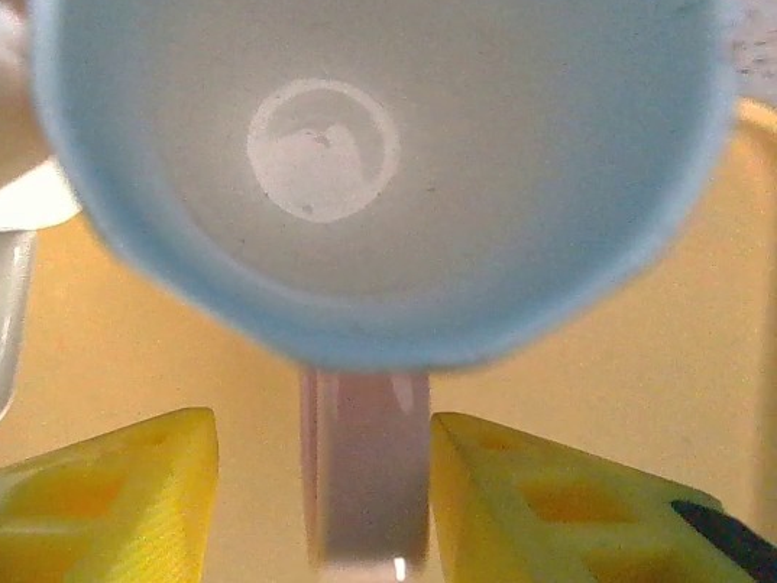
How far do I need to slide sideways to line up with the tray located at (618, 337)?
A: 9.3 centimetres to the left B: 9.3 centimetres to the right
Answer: B
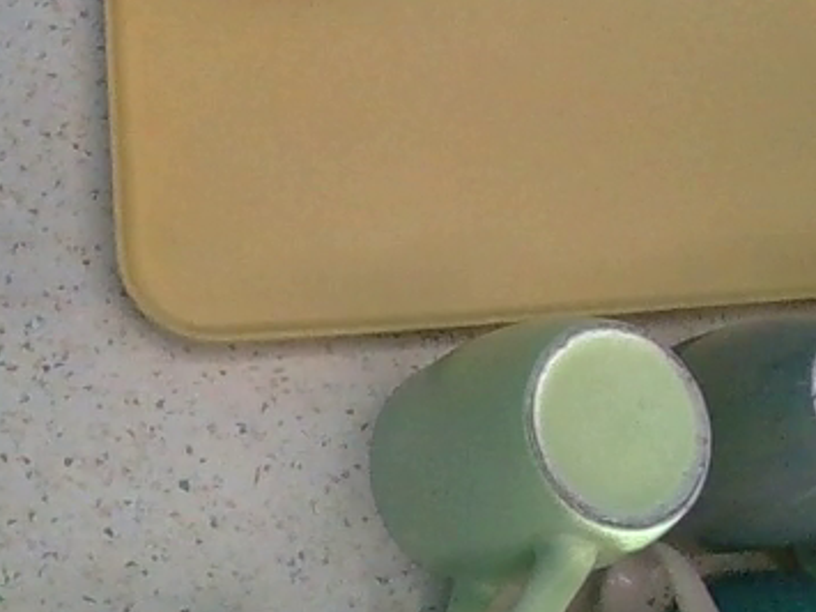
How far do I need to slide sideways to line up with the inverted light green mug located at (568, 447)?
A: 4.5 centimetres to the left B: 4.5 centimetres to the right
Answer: B
